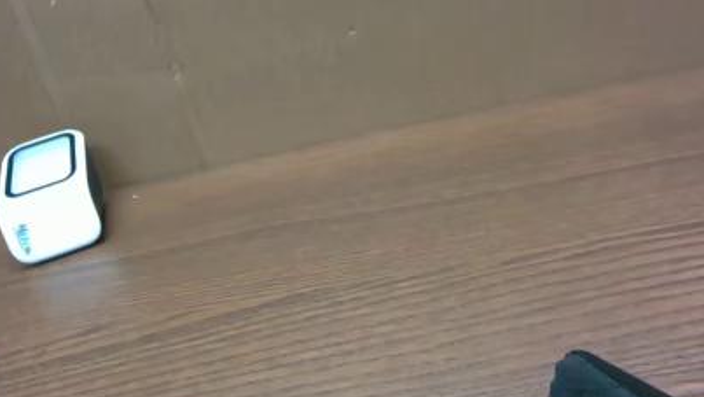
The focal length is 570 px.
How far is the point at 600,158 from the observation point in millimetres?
495

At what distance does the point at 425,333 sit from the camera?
1.175 ft

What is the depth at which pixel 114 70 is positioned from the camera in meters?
0.583

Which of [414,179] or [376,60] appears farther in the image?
[376,60]

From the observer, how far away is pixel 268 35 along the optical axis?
1.880ft

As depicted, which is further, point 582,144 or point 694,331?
point 582,144

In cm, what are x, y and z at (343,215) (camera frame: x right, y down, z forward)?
(-0.9, 1.5, 49.5)

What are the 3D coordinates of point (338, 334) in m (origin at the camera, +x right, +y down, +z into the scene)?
(-0.010, 0.087, 0.369)

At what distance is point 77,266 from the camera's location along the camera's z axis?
50.4cm

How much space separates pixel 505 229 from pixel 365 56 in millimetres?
250

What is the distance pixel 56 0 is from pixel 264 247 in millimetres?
342

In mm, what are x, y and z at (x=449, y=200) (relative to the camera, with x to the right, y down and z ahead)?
(79, 1, 482)

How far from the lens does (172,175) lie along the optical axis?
0.644m

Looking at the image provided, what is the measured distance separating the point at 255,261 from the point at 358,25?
26.8cm

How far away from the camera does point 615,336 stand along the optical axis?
33.0 centimetres

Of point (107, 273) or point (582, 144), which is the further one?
point (582, 144)

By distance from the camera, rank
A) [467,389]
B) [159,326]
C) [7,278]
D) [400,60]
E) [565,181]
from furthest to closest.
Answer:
[400,60], [7,278], [565,181], [159,326], [467,389]

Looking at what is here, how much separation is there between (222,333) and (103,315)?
0.113 m

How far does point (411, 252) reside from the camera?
1.409 ft

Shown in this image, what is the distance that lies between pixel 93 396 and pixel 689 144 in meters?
0.488

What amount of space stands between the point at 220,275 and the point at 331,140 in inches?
9.41

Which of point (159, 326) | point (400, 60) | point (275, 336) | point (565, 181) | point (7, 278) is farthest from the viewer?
point (400, 60)

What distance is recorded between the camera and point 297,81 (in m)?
0.599
